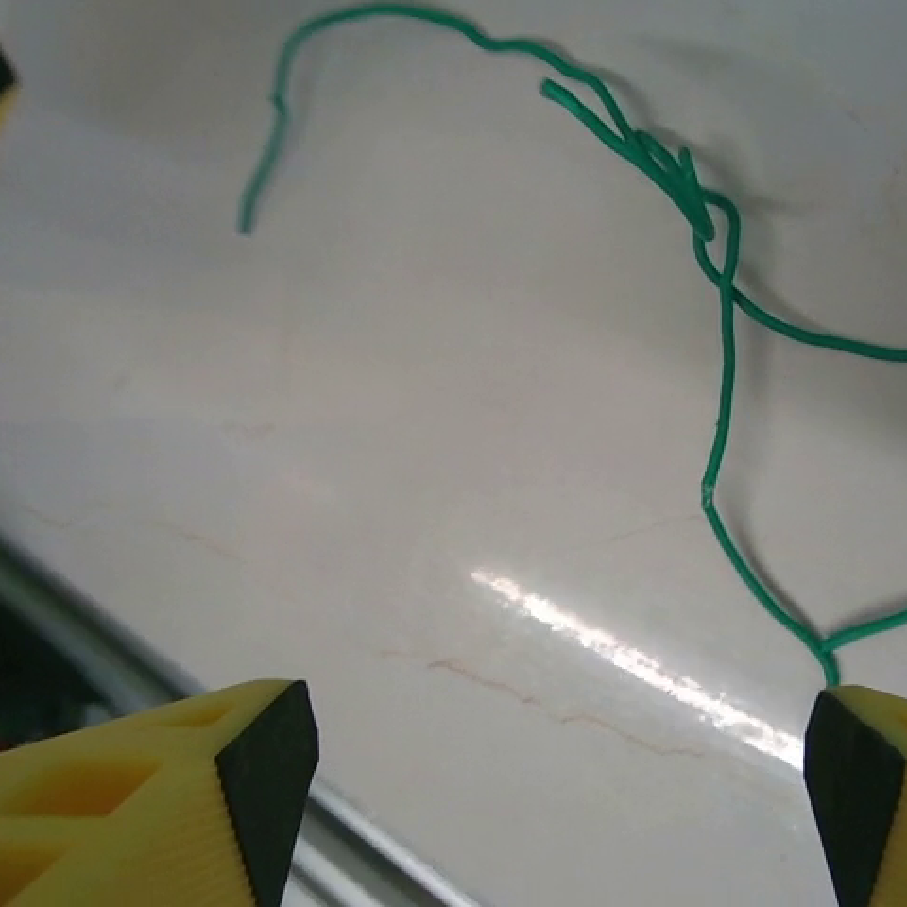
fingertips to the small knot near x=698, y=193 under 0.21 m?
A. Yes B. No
A.

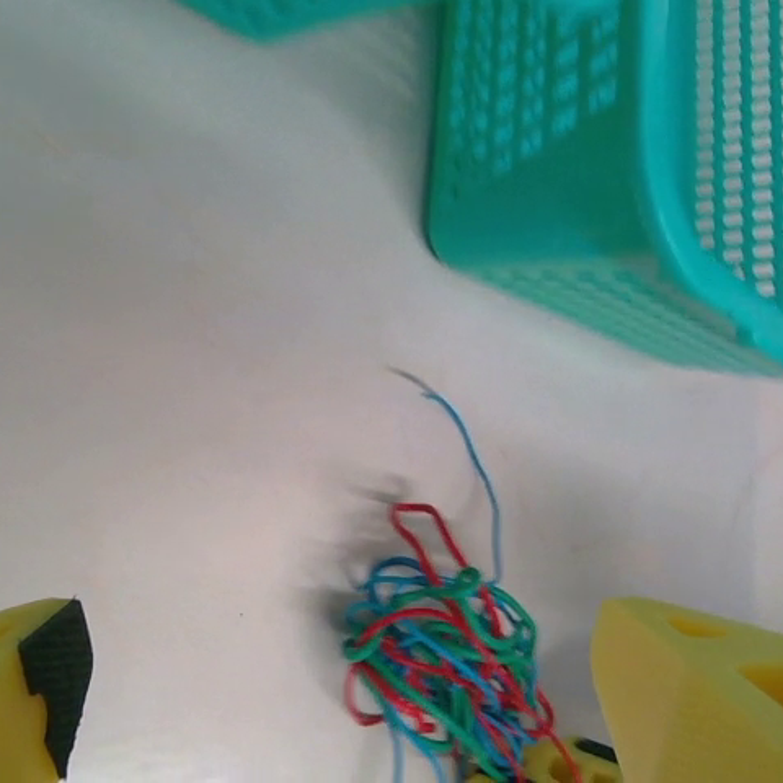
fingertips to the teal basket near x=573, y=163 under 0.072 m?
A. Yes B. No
B.

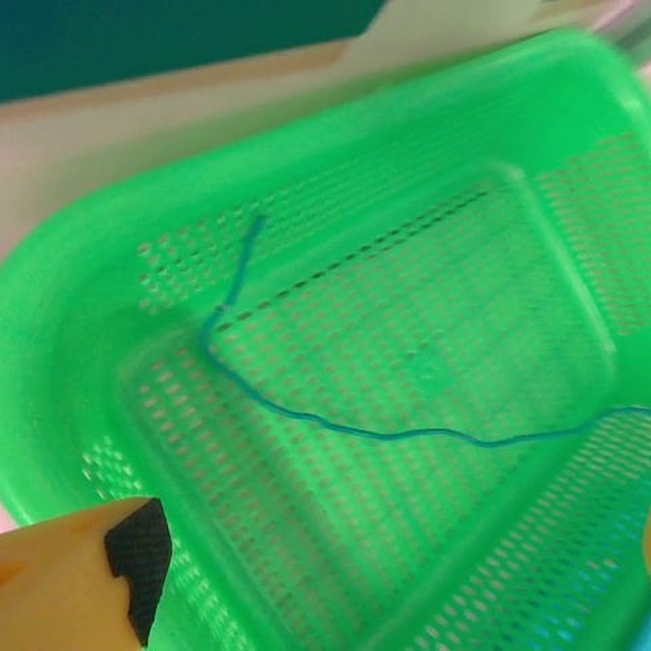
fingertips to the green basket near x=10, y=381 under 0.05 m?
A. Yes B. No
B.

